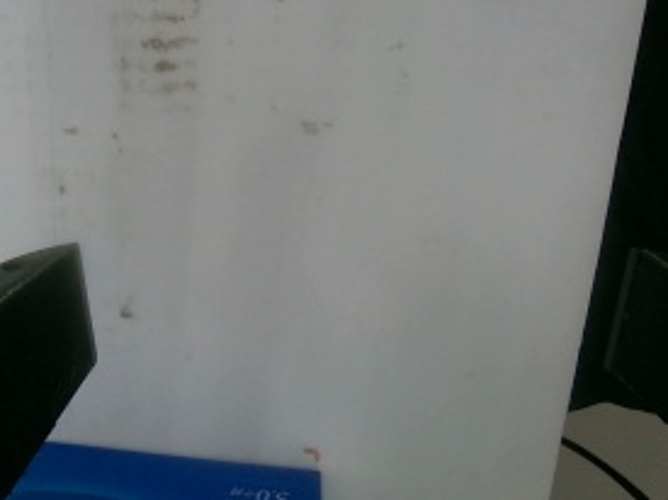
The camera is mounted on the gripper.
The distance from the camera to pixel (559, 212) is twenty-nine centimetres.
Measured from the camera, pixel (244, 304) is twenty-nine centimetres away.
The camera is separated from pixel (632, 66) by twenty-seven centimetres.
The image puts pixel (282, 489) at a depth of twenty-nine centimetres.
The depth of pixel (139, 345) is twenty-nine centimetres.
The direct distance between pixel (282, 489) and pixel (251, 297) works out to eleven centimetres.
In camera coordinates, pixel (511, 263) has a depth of twenty-nine centimetres.
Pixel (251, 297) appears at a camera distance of twenty-nine centimetres.
